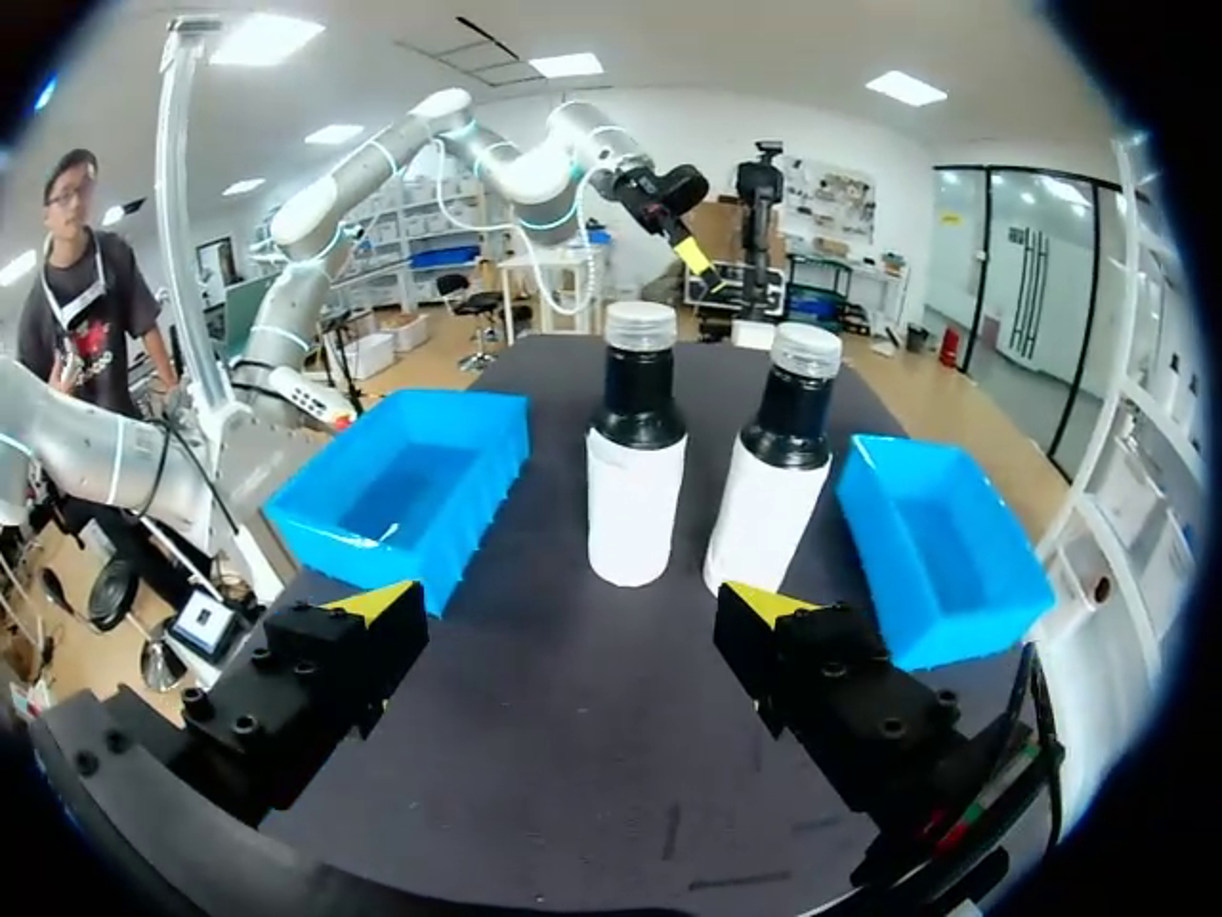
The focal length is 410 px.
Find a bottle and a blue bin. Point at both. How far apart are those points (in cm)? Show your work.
Bottle: at (638, 430), depth ≈ 22.5 cm
Blue bin: at (396, 505), depth ≈ 36.4 cm
Gap in the image plane ≈ 22.7 cm
Depth gap = 36.4 − 22.5 = 13.9 cm
Total distance = √(gap in the image plane² + depth gap²) = √(22.7² + 13.9²) = 26.6 cm
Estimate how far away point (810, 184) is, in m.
3.144
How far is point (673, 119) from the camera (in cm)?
308.8
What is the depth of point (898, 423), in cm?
49.3
